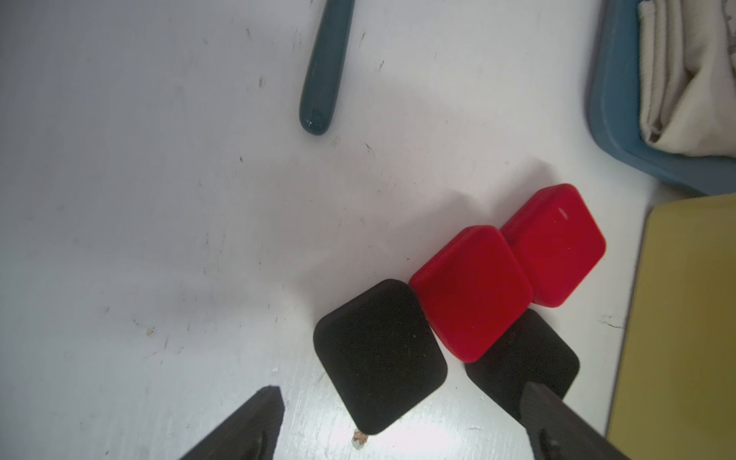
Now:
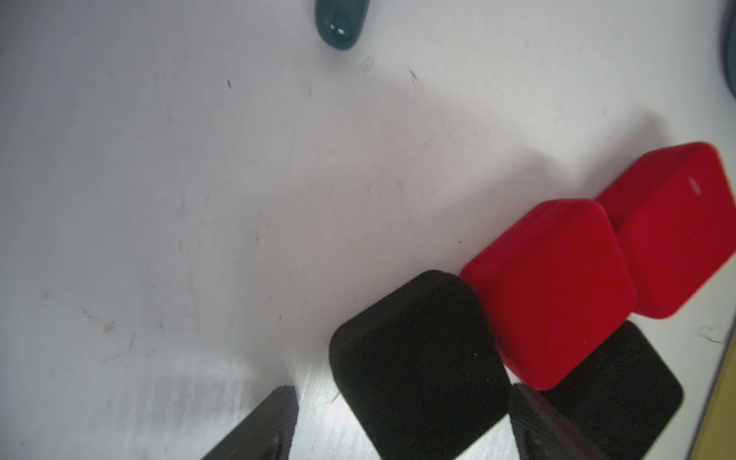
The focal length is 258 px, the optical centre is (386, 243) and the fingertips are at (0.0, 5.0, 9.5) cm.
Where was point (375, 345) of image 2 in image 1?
[342, 329]
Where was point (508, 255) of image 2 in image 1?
[436, 265]
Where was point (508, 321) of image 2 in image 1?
[437, 311]
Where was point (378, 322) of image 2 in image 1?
[344, 314]
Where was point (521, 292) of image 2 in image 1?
[444, 290]
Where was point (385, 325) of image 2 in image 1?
[349, 315]
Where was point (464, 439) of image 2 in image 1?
[408, 400]
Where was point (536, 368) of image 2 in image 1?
[463, 345]
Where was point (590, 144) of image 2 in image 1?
[498, 185]
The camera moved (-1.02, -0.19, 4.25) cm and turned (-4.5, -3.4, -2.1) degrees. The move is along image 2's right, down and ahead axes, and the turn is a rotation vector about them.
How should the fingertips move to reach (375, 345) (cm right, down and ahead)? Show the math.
Match in image 1: (342, 329)
Lens distortion: small
Corrected for the turn = (342, 329) rotated by (4.5, 3.4, 2.1) degrees = (356, 305)
Disparity in y = 305 − 345 = -40 px
Pixels from centre = 305 − 243 = 62 px
Depth = (focal length × move down − pixels from centre × move ahead) / disparity = (258 × (-0.19) − 62 × 4.25) / (-40) = (-49.02 − 263.5) / (-40) = -312.52 / (-40) = 7.8 cm
Right of the camera ≈ -0.4 cm
Down from the camera ≈ 2.9 cm
Offset = (right, down, depth) − fingertips = (-0.4, 2.9, 7.8) − (0.0, 5.0, 9.5) = (-0.4, -2.1, -1.7) cm
Would closing now pinch that exact spot? no
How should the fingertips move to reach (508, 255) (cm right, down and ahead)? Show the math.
Match in image 1: (436, 265)
Lens distortion: small
Corrected for the turn = (436, 265) rotated by (4.5, 3.4, 2.1) degrees = (451, 247)
Disparity in x = 451 − 508 = -57 px
Pixels from centre = 451 − 386 = 65 px
Depth = (focal length × move right − pixels from centre × move ahead) / disparity = (258 × (-1.02) − 65 × 4.25) / (-57) = (-263.16 − 276.25) / (-57) = -539.41 / (-57) = 9.5 cm
Right of the camera = (x − centre x) × depth / focal length = (508 − 386) × 9.5 / 258 = 4.5 cm
Down from the camera = (y − centre y) × depth / focal length = (255 − 243) × 9.5 / 258 = 0.4 cm
Offset = (right, down, depth) − fingertips = (4.5, 0.4, 9.5) − (0.0, 5.0, 9.5) = (4.5, -4.6, 0.0) cm
Would closing now pinch that exact spot? no
